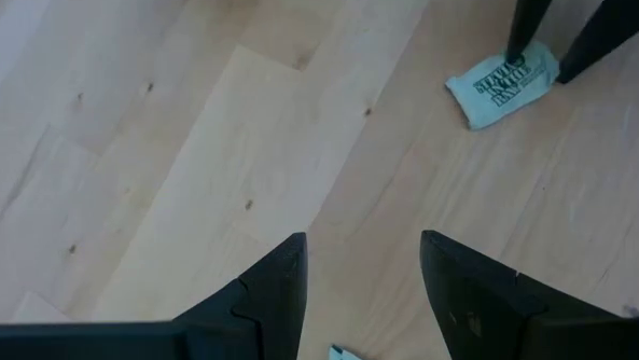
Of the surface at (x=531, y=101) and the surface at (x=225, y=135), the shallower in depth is the surface at (x=531, y=101).
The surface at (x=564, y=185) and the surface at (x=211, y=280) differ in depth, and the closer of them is the surface at (x=564, y=185).
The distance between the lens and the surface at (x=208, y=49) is 9 inches.
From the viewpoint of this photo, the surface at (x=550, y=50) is 7 inches away.
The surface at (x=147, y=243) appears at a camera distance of 9 inches.
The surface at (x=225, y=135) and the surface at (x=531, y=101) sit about 7 inches from each other.
